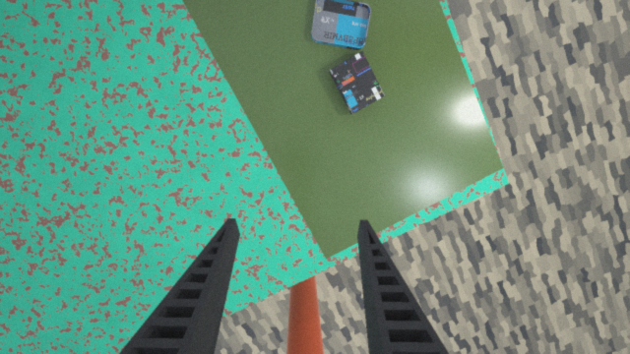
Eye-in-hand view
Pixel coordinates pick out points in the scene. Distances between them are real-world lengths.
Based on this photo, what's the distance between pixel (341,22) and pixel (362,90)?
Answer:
11.5 cm
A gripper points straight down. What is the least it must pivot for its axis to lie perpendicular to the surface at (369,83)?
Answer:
0°
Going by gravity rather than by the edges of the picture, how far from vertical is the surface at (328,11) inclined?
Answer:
90°
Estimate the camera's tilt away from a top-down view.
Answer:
10°
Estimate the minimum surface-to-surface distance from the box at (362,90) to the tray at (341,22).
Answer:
0.7 cm
